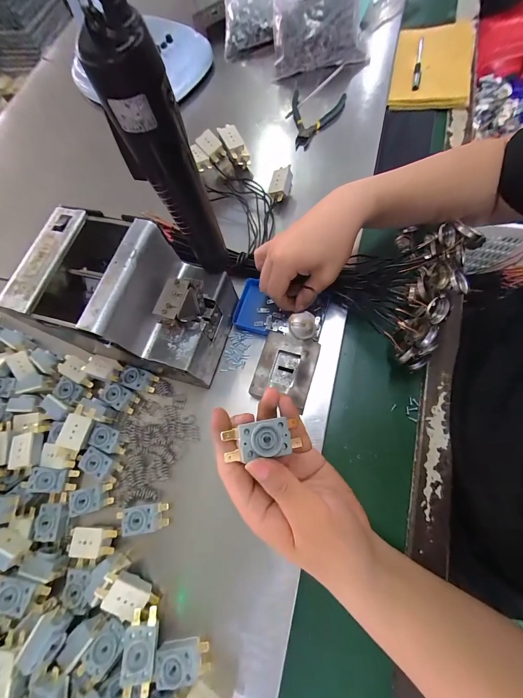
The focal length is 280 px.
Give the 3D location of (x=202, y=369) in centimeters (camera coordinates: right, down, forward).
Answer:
(-6.7, 2.3, 32.4)

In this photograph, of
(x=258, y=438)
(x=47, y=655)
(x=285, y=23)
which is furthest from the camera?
(x=285, y=23)

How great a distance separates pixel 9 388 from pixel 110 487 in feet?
0.67

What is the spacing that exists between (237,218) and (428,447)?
43.6cm

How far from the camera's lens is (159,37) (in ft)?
1.77

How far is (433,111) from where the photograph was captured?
49.2 centimetres

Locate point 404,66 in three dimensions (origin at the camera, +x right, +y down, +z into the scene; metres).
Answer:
(0.267, -0.525, 0.528)

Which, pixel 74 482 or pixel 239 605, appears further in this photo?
pixel 74 482

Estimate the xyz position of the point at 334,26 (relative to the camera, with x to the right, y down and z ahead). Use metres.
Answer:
(0.128, -0.563, 0.495)

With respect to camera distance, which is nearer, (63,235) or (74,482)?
(63,235)

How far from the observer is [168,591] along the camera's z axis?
0.970 ft

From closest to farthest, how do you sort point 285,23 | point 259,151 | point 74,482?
point 74,482, point 285,23, point 259,151

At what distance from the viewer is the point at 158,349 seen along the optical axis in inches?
11.70

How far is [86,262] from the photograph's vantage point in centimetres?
33.0

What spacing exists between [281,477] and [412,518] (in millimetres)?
205

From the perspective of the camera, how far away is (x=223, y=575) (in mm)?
297

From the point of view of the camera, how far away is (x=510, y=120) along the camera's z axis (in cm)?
91.7

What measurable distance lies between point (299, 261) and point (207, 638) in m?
0.38

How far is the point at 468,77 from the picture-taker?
503 millimetres

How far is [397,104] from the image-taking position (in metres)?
0.50

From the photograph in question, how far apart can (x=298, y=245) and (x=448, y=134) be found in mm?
410

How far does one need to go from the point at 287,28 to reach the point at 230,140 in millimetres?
287

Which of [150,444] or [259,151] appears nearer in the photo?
[150,444]
